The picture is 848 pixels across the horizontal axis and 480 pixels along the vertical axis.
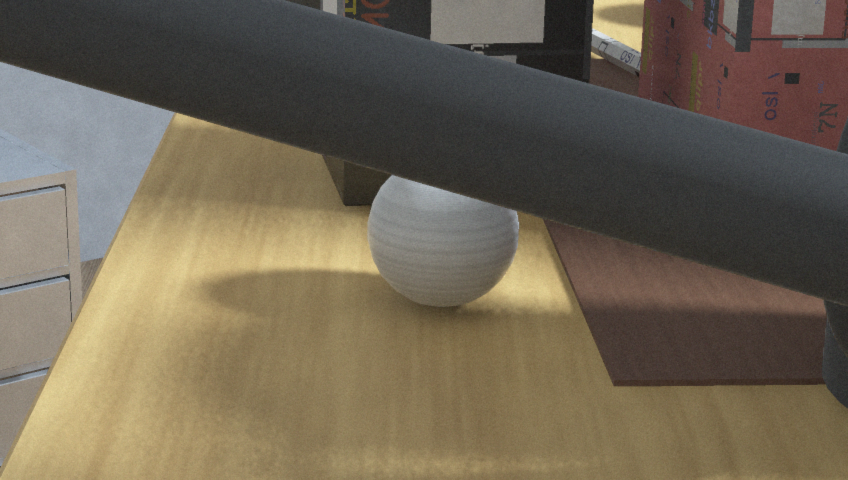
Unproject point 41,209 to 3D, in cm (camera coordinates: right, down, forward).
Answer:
(-40.7, -3.2, 187.9)

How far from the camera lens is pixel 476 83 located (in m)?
0.27

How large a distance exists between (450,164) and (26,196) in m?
1.65

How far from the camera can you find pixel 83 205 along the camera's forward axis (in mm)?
3146

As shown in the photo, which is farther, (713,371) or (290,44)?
(713,371)

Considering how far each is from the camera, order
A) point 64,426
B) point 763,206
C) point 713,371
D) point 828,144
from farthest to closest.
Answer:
point 828,144
point 713,371
point 64,426
point 763,206

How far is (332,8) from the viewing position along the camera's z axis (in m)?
0.55

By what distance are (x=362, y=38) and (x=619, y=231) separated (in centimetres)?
4.9

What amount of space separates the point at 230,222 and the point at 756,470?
0.672 ft

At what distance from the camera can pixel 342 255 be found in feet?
1.65

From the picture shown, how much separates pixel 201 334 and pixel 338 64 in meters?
0.19

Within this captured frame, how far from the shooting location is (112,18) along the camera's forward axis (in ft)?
0.90

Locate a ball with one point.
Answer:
[439, 242]

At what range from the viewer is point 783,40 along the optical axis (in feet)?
1.63

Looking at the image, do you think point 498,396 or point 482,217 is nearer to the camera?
point 498,396

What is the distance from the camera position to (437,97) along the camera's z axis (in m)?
0.27

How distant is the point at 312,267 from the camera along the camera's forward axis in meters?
0.49

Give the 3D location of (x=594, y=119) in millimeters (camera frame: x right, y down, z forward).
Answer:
(25, -18, 262)
